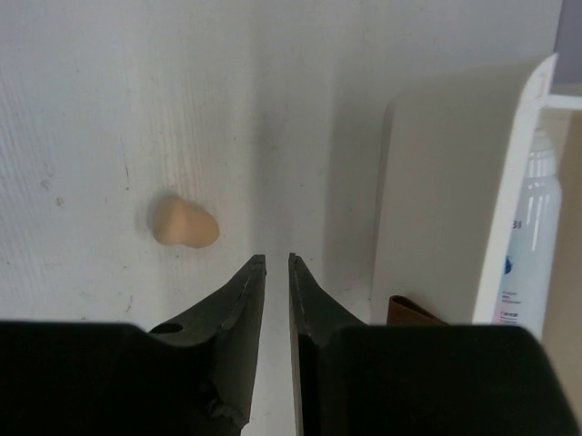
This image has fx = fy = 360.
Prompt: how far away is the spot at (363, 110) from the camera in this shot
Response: 362 mm

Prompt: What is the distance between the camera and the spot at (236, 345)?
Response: 80 mm

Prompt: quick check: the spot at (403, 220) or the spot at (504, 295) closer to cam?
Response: the spot at (403, 220)

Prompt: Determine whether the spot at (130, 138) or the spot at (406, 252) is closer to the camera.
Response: the spot at (406, 252)

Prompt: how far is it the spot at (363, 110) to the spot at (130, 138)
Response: 222 mm

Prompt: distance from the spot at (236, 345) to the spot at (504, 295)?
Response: 267 mm

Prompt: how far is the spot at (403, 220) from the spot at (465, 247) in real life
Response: 43 mm

